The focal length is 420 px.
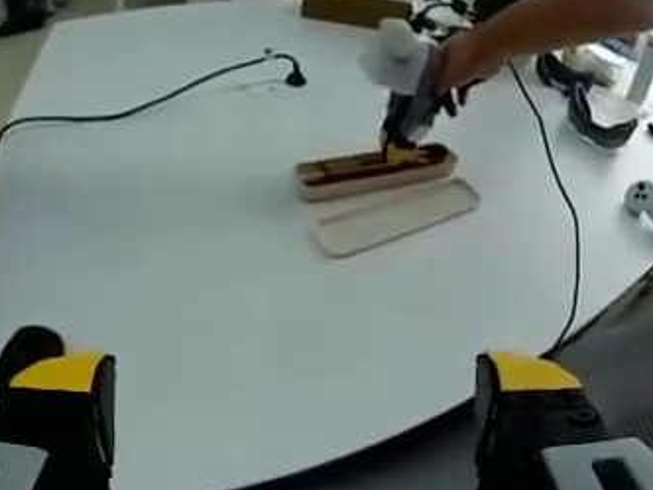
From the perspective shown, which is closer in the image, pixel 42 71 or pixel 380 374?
pixel 380 374

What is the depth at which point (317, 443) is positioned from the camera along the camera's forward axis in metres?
0.320

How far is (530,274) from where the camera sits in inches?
18.45

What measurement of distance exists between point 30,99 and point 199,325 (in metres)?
0.594

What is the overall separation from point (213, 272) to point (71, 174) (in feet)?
0.882

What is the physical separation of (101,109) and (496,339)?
675mm

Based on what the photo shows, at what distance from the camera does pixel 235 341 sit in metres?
0.375

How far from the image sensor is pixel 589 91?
932mm

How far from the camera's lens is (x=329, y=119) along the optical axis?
65.3cm

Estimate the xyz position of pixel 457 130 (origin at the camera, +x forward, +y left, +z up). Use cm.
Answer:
(67.7, -22.9, 19.1)

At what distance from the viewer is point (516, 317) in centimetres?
42.5

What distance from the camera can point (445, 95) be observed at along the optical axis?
440mm

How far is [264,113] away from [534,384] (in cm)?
62.1

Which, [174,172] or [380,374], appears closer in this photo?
[380,374]

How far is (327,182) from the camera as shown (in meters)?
0.522

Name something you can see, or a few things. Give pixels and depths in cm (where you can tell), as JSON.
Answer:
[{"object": "black cable", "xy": [128, 109]}, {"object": "big white desk", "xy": [187, 262], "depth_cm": 42.7}]

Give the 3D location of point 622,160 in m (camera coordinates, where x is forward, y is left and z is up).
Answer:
(0.696, -0.623, 0.143)

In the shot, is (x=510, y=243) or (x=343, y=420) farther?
(x=510, y=243)
